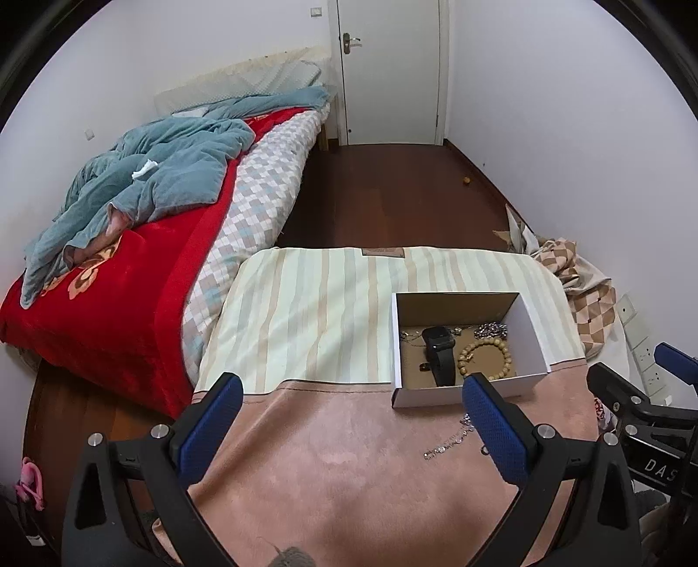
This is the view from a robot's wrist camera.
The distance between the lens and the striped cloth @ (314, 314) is 0.379 meters.
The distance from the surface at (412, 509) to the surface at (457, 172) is 1.957 meters.
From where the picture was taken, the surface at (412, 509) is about 0.212 meters away.
